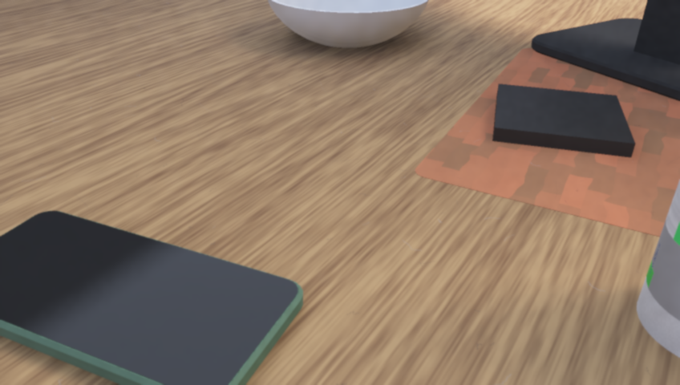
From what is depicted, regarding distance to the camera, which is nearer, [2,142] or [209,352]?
[209,352]

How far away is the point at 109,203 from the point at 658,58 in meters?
0.461

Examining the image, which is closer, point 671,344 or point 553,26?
point 671,344

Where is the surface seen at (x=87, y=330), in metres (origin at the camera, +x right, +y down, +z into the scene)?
(-0.095, 0.052, 0.222)

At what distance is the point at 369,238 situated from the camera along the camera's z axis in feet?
0.955

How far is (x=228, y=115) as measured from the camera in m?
0.420

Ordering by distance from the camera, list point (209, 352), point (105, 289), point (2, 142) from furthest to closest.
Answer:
1. point (2, 142)
2. point (105, 289)
3. point (209, 352)

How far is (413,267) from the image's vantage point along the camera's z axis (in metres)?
0.272

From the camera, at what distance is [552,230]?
0.299m

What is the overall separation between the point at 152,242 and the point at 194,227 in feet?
0.096

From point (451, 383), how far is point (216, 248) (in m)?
0.128

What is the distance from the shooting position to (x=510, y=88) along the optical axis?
17.52 inches

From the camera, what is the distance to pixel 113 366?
0.681 ft

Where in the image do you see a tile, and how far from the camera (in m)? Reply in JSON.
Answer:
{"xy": [561, 120], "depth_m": 0.394}

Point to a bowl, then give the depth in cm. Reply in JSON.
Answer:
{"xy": [348, 23], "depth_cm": 51.1}

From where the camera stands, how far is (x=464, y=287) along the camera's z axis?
0.260 m

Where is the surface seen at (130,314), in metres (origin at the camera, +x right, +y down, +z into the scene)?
(-0.081, 0.047, 0.230)

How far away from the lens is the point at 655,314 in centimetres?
23.2

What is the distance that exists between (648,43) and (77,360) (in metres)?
0.510
